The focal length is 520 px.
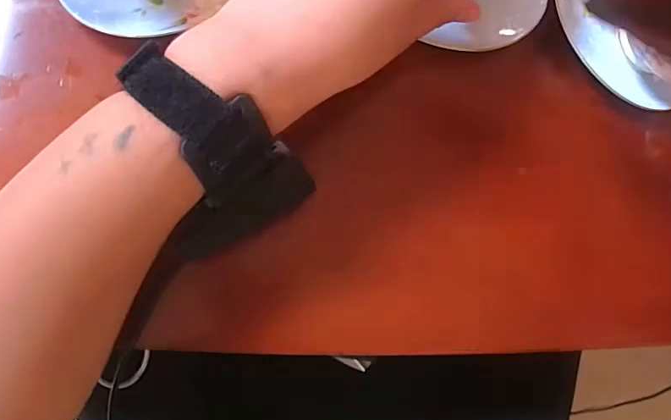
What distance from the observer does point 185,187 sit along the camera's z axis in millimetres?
201

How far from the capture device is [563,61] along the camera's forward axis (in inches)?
13.70

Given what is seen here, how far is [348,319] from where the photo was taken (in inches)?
10.85

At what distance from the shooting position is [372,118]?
305mm

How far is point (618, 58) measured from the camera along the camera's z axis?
331mm

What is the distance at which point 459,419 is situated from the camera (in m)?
0.456

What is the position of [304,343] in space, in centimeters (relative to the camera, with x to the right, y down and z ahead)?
(-1.8, 7.0, 27.3)

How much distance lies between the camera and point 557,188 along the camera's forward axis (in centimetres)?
31.3

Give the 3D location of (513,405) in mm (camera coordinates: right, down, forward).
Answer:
(179, 203, 488)

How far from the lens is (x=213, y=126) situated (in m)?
0.196

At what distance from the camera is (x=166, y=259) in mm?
278
